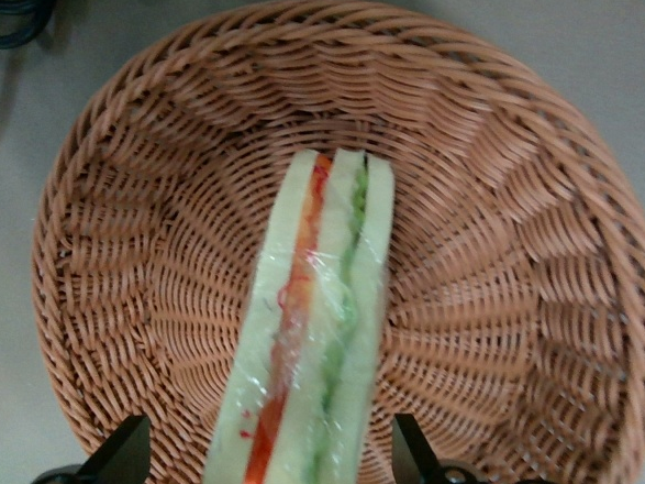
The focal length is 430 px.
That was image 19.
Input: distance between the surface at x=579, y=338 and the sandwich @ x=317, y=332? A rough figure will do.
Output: 0.12 m
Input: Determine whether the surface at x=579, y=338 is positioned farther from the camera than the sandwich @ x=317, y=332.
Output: yes
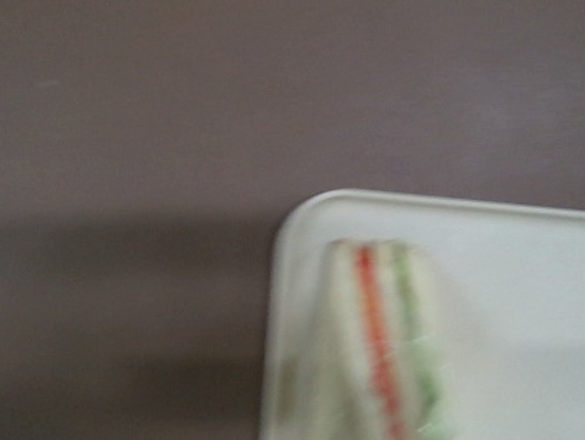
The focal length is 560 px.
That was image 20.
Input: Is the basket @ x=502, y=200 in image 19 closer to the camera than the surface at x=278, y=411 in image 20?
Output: yes
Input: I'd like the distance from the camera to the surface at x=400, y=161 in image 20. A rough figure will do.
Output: 0.29 m
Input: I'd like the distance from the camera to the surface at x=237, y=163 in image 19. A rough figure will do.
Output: 0.22 m
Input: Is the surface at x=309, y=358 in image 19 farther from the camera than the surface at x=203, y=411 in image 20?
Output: no
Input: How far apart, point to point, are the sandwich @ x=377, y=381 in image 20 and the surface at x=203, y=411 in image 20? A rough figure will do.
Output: 0.10 m
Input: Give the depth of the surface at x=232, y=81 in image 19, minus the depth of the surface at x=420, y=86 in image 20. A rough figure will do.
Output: -0.10 m
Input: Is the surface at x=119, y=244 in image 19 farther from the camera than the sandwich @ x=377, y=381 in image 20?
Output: no
